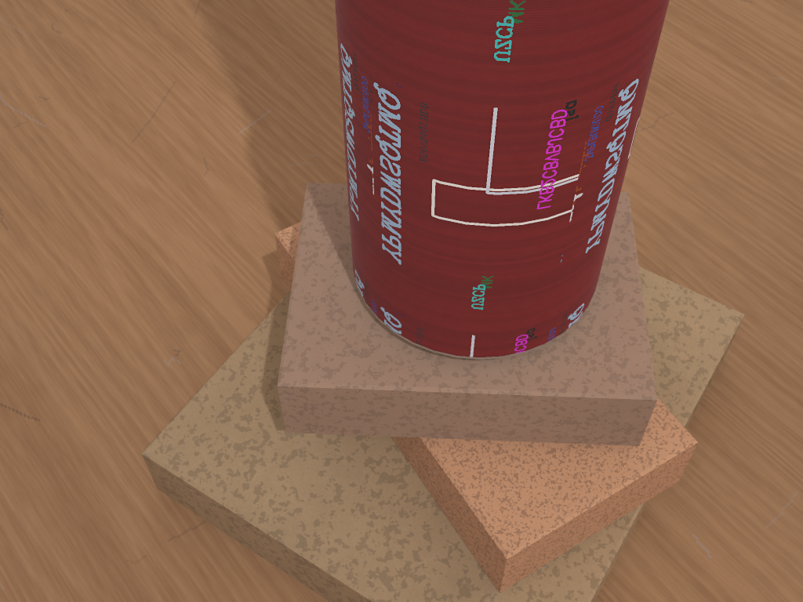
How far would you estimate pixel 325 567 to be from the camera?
0.858ft

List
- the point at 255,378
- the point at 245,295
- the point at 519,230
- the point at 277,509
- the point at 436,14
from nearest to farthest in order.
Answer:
the point at 436,14 < the point at 519,230 < the point at 277,509 < the point at 255,378 < the point at 245,295

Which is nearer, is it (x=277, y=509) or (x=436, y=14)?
(x=436, y=14)

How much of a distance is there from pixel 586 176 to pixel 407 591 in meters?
0.125

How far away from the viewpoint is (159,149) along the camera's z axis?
397 millimetres

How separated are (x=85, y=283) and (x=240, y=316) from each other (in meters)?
0.061

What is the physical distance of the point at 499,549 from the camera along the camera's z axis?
0.787 ft

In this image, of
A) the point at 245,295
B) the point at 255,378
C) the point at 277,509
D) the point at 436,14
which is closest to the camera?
the point at 436,14

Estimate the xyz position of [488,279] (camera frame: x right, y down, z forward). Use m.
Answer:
(0.019, -0.005, 0.214)

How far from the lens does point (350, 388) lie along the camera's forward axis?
0.240 meters

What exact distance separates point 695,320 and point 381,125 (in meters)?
0.162

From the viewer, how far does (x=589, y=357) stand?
0.801ft

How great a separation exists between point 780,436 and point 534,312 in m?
0.134

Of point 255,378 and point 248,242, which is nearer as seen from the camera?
point 255,378

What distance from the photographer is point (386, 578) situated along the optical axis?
0.260 metres

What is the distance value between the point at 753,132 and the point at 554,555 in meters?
0.226

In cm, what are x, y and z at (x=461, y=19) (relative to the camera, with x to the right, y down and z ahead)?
(1.0, -4.7, 16.1)

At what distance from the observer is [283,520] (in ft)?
0.886

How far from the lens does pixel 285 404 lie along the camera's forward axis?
0.247 metres

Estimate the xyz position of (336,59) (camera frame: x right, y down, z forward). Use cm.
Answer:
(-2.9, -10.9, 43.2)

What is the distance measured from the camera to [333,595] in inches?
10.75

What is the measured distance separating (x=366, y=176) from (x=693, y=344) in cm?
14.6
